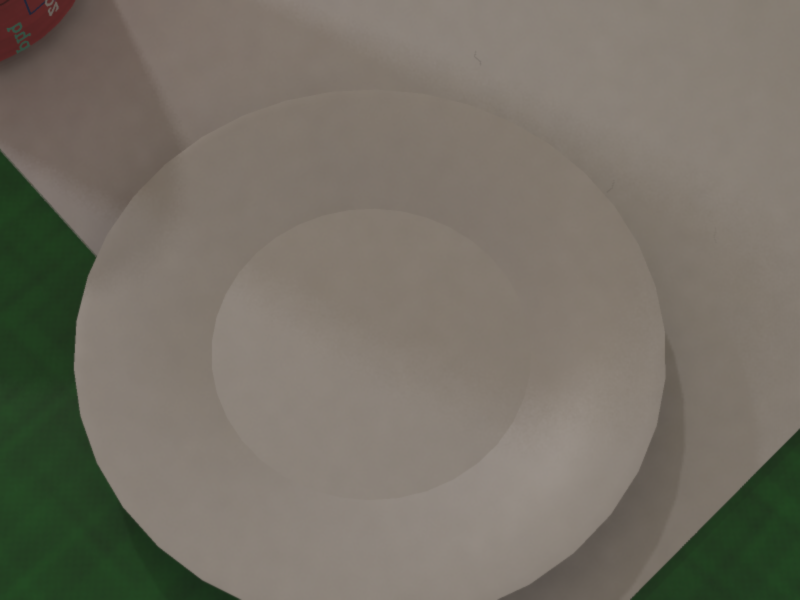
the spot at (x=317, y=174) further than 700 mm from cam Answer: no
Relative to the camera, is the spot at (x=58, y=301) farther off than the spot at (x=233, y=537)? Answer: yes
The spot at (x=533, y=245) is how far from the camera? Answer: 326 mm
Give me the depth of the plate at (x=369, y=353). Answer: 315 mm
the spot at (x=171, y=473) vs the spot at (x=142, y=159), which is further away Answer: the spot at (x=142, y=159)
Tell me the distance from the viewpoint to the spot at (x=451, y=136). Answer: 338 mm
